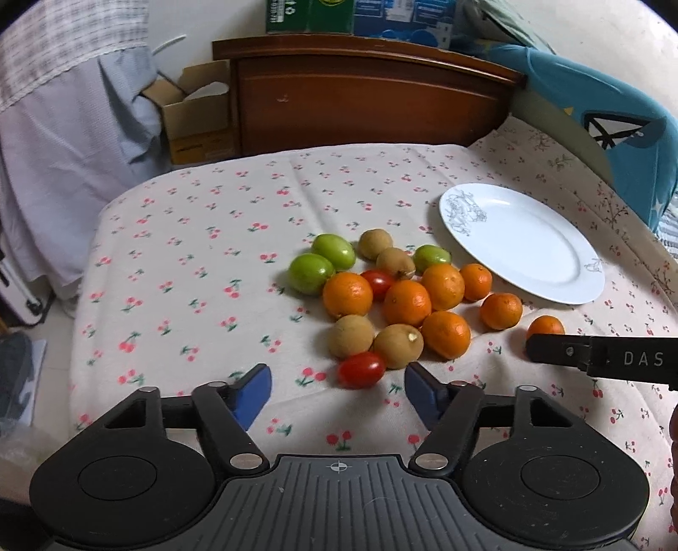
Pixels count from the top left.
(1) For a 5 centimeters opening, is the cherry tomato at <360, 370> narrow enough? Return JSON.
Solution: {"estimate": true}
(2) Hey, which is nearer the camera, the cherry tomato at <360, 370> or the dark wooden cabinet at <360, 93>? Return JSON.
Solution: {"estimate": "cherry tomato"}
